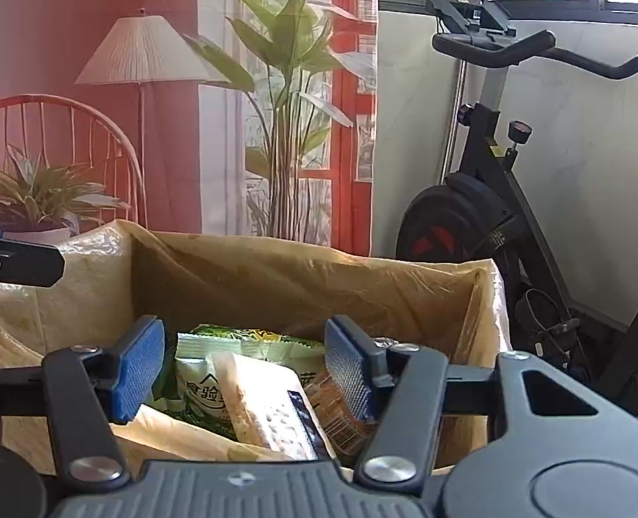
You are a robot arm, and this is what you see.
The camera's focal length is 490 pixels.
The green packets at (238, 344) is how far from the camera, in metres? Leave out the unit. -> 0.295
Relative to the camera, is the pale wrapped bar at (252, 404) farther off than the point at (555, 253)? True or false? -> false
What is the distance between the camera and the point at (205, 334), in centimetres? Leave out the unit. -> 29.5
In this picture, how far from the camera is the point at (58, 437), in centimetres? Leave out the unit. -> 6.1
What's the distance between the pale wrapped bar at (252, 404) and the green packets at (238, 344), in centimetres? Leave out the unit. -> 6.4
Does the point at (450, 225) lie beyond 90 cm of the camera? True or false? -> true
